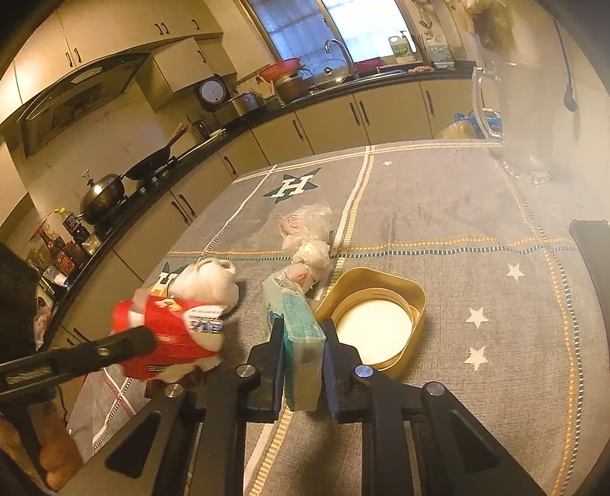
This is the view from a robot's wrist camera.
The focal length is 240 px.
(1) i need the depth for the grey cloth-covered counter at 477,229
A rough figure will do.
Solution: 17 cm or so.
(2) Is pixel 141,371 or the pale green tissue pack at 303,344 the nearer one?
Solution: The closer one is the pale green tissue pack at 303,344.
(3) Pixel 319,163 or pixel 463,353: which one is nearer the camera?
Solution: Looks like pixel 463,353.
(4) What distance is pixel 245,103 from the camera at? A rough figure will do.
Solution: Roughly 134 cm.
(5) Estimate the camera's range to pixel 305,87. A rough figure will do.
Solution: I'd say 148 cm.
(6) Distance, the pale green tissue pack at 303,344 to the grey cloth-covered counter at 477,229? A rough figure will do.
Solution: Around 19 cm.
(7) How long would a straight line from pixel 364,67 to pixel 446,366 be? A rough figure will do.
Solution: Roughly 181 cm.
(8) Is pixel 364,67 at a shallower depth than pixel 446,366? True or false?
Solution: false
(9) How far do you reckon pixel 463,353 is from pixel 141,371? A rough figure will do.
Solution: Around 22 cm.
